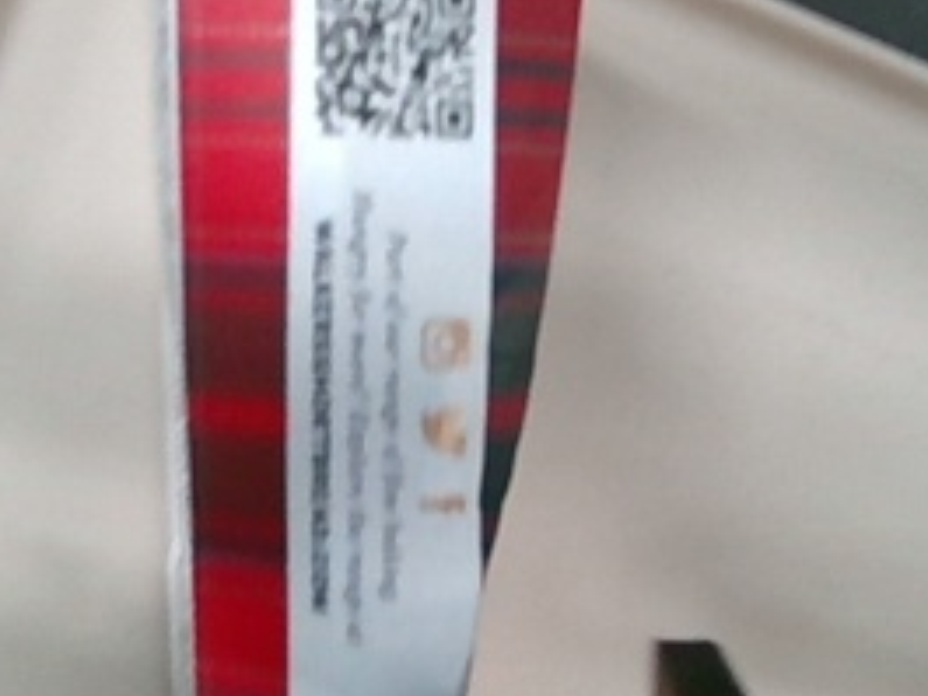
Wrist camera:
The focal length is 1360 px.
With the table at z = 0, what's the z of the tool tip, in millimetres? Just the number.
72
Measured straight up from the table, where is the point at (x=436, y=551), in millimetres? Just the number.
94
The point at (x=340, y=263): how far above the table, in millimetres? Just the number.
95
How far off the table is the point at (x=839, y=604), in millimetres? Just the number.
0
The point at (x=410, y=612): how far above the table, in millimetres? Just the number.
93
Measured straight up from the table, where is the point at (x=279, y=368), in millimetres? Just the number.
93
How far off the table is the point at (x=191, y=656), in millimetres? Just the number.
85
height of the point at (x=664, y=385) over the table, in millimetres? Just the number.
0
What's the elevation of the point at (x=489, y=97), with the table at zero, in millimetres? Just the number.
97
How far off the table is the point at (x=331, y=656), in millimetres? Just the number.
92
